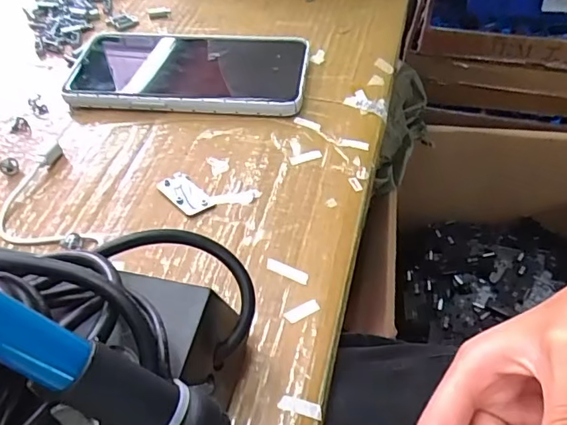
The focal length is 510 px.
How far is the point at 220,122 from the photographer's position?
338mm

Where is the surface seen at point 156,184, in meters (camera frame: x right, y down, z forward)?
(-0.074, -0.016, 0.300)

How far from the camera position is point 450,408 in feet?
0.708

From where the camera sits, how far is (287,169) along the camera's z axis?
0.306m

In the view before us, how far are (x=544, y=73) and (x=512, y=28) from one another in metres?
0.093

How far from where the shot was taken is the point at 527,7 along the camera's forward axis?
0.833m

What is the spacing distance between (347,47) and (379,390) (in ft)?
0.872

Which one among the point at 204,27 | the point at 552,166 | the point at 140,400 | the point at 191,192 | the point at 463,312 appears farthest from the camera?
the point at 552,166

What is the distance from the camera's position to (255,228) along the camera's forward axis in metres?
0.281

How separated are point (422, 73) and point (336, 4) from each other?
53.1 cm

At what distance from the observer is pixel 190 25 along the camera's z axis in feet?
1.391

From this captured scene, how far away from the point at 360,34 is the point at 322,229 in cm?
19.3

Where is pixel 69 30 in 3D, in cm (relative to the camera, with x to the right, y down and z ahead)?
(-17.2, -14.7, 41.5)

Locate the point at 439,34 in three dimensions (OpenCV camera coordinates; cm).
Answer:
(26.4, -30.1, 86.9)

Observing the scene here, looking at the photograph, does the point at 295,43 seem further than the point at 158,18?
No

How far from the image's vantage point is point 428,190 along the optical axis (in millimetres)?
986

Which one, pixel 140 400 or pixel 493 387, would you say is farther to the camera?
pixel 493 387

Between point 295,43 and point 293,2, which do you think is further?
point 293,2

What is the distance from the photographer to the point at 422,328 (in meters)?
0.865

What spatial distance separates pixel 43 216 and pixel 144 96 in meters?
0.103

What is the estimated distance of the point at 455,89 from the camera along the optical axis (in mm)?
921

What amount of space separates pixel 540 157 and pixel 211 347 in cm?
88.7

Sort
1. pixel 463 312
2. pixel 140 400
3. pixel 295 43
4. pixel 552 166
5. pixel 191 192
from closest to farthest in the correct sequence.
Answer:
pixel 140 400 < pixel 191 192 < pixel 295 43 < pixel 463 312 < pixel 552 166
